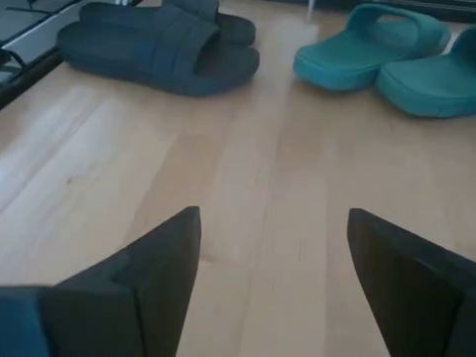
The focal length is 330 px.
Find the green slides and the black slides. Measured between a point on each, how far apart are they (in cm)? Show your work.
Green slides: pixel (443, 59), depth: about 38.1 cm
Black slides: pixel (161, 45), depth: about 33.9 cm
Gap in the image plane: about 32.3 cm
Depth gap = 38.1 - 33.9 = 4.2 cm
Total distance = sqrt(gap in the image plane^2 + depth gap^2) = sqrt(32.3^2 + 4.2^2) = 32.6 cm
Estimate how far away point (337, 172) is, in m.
0.29
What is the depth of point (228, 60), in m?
0.38
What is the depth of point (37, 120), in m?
0.32
